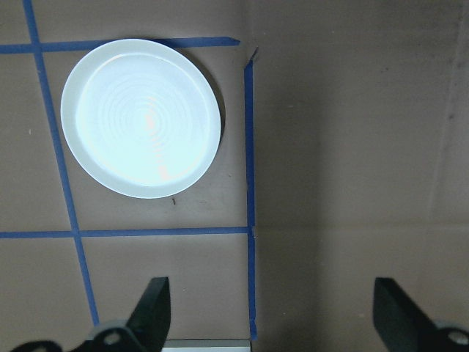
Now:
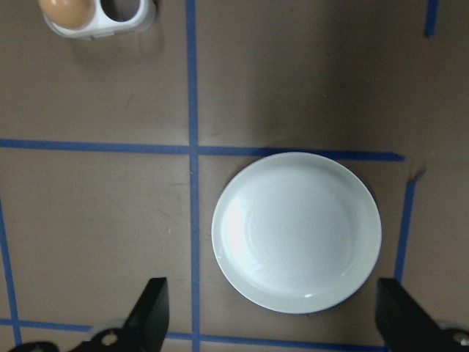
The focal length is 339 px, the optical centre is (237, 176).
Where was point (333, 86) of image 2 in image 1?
out of view
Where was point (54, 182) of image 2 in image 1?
out of view
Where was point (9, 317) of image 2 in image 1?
out of view
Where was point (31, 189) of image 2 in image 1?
out of view
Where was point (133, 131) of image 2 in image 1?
out of view
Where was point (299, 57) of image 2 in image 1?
out of view
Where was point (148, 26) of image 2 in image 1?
out of view
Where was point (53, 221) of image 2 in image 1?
out of view
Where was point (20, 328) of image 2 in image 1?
out of view
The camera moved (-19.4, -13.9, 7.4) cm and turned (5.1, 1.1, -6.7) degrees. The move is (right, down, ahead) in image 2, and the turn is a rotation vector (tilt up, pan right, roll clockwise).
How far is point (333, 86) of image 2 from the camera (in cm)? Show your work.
Same point in image 1: out of view, so can't triangulate
Estimated depth: about 33.6 cm
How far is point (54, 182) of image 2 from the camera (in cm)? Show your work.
Same point in image 1: out of view, so can't triangulate
Estimated depth: about 38.1 cm
